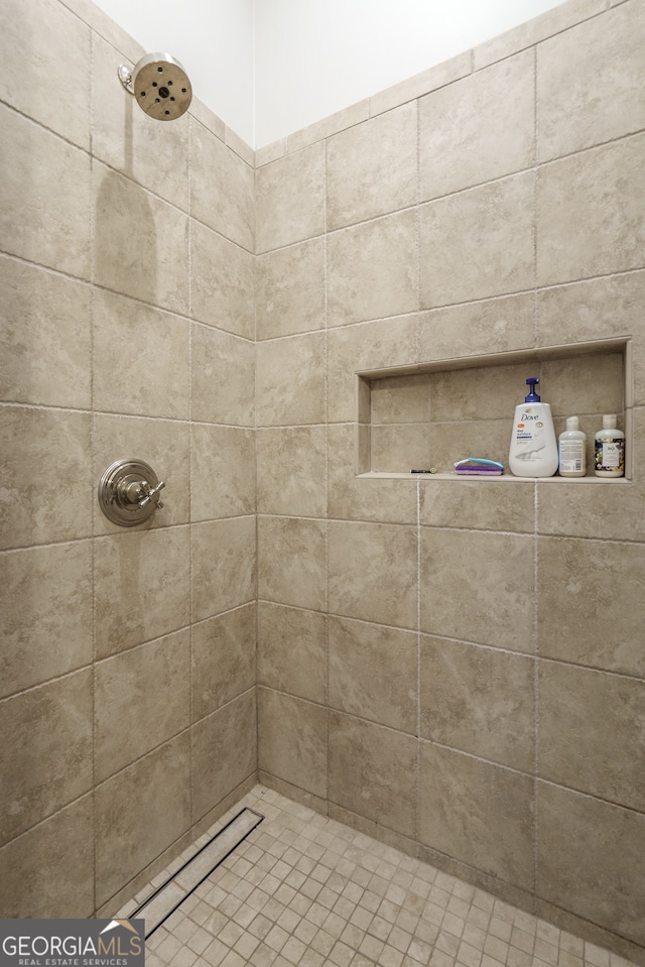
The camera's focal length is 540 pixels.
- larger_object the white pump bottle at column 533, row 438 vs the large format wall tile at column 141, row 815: The large format wall tile.
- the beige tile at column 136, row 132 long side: 0.44m.
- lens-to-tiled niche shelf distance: 1.30m.
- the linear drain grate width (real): 0.06m.
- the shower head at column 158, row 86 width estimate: 0.12m.
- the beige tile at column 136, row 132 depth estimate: 1.20m.
